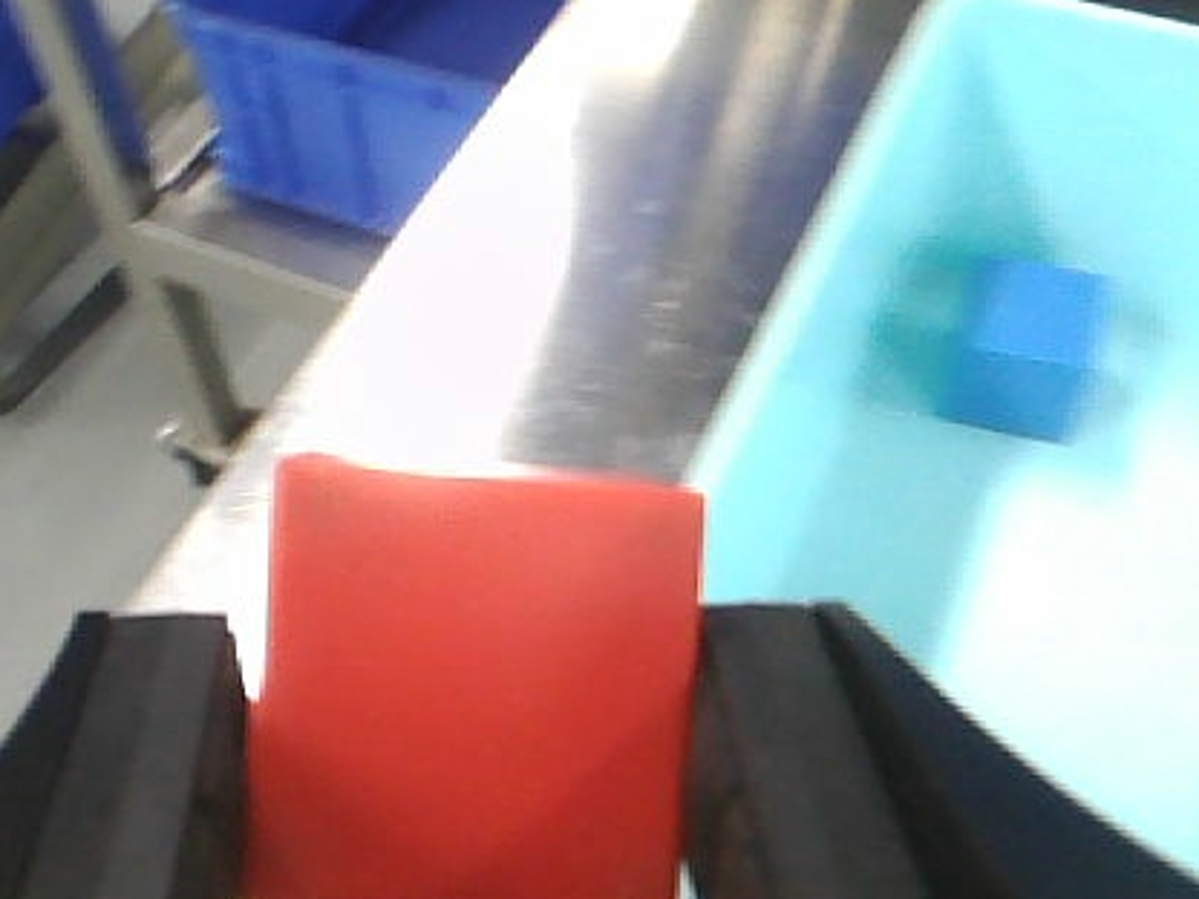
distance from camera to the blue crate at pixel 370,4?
About 1188 millimetres.

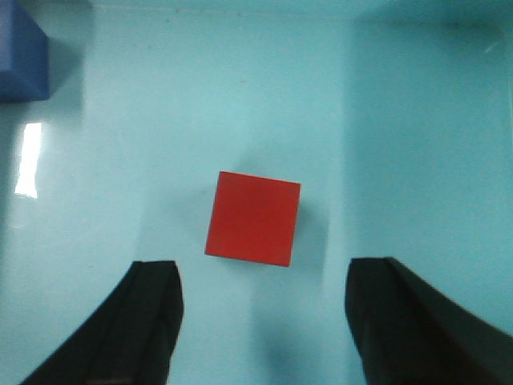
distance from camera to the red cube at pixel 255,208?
About 173 millimetres.

